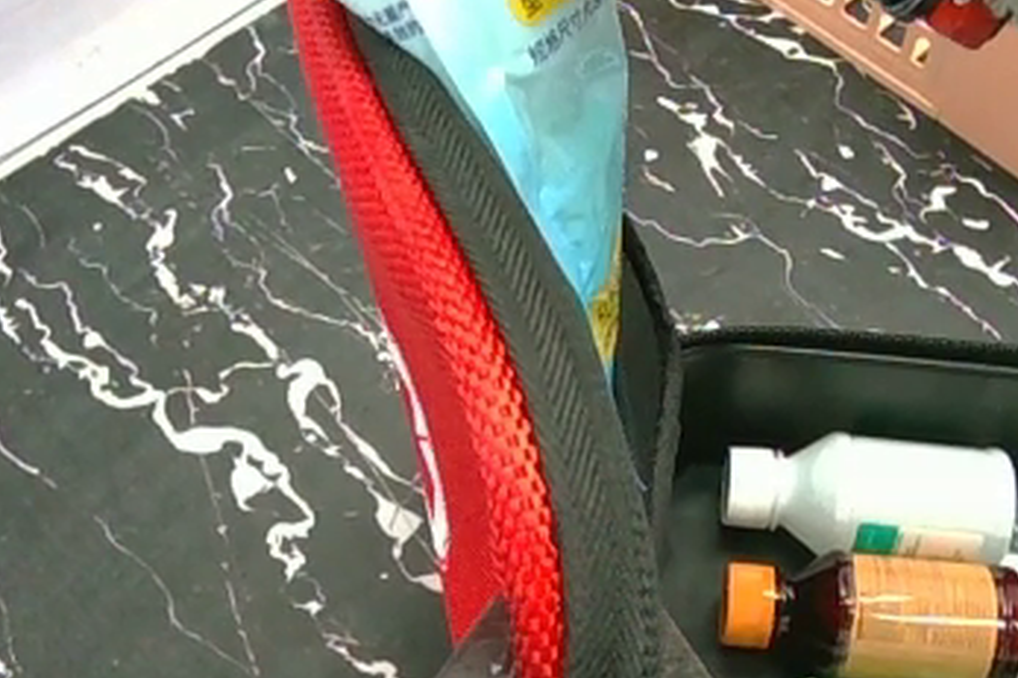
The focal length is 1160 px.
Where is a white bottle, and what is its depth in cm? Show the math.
Position in the image: (846, 494)
Edges: (723, 488), (1016, 504)
Size in the image = sqrt((1016 - 723)^2 + (504 - 488)^2) = 293 px
True size: about 10.2 cm
Depth = focal length * true size / size in the image = 1160 * 10.2 / 293 = 40.4 cm
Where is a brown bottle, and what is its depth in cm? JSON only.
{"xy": [905, 620], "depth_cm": 38.1}
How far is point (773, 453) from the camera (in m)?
0.42
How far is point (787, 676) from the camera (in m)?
0.41
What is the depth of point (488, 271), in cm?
10.6
